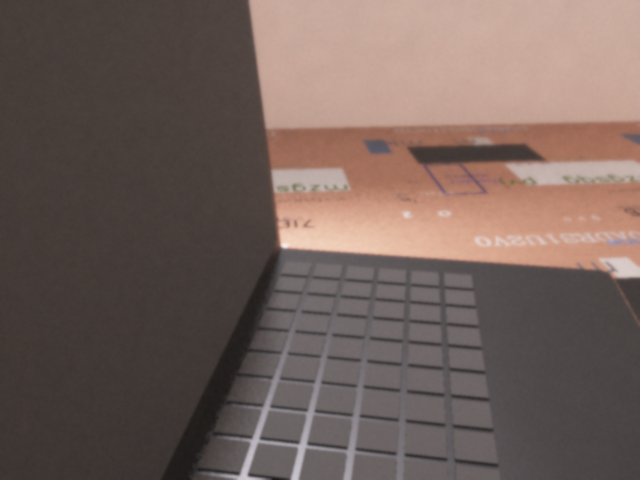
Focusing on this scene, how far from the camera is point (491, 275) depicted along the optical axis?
37.1cm

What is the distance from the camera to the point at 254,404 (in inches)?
10.48

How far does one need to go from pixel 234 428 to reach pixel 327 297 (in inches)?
4.32

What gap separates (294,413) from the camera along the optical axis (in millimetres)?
261

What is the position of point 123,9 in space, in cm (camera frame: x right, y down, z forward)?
(-6.2, -7.3, 19.9)

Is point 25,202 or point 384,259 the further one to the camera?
point 384,259

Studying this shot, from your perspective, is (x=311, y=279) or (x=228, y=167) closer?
(x=228, y=167)

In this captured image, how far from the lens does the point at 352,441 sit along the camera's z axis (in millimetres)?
248

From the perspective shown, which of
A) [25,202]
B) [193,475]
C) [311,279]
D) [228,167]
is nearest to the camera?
[25,202]

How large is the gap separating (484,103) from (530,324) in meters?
0.44

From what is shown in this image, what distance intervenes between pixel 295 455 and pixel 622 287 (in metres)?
0.25

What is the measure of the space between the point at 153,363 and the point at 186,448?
48 mm

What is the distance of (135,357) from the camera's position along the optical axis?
202mm

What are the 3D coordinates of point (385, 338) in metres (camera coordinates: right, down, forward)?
(0.032, 0.049, 0.310)

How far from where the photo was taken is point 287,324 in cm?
32.1

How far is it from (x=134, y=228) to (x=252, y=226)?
0.14m

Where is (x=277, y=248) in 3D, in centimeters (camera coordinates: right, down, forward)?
(-2.7, 0.5, 39.5)

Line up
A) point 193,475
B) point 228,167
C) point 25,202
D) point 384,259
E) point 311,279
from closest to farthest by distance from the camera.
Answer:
point 25,202 → point 193,475 → point 228,167 → point 311,279 → point 384,259

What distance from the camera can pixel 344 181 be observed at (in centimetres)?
54.8

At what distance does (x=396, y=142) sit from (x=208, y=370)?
0.44 m

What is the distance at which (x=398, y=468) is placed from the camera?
0.23m

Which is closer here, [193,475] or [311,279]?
[193,475]

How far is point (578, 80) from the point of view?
2.326 feet
